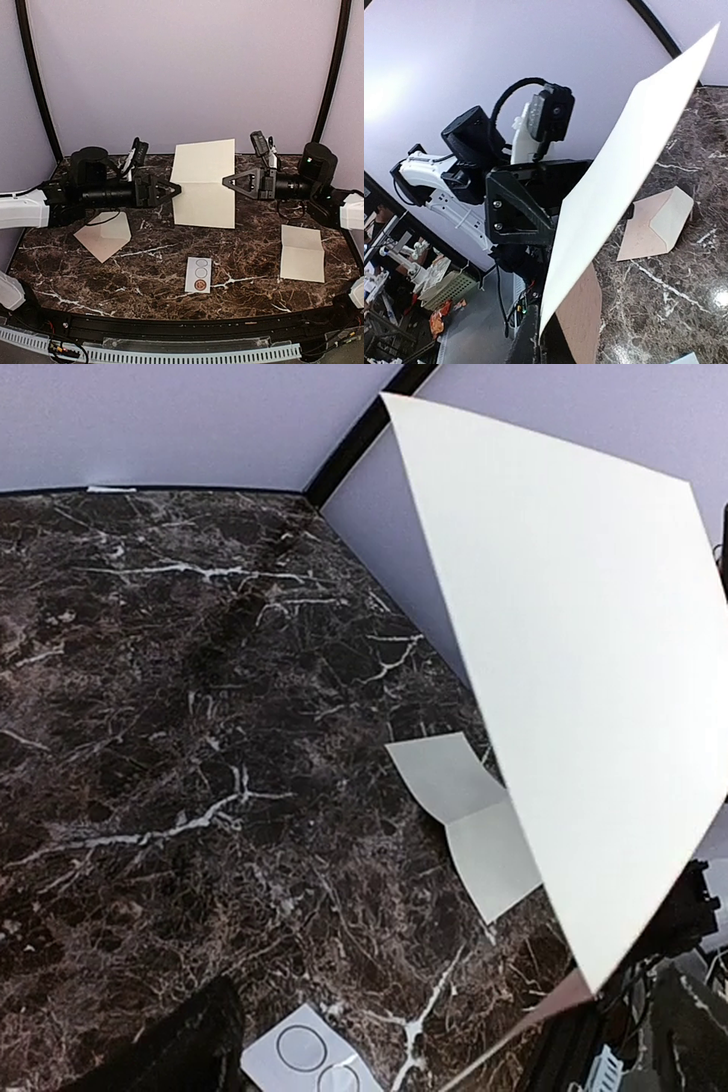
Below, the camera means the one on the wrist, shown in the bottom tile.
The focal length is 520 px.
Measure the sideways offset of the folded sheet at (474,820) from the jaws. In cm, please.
right: 3.3
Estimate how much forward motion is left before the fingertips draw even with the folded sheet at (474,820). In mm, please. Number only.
382
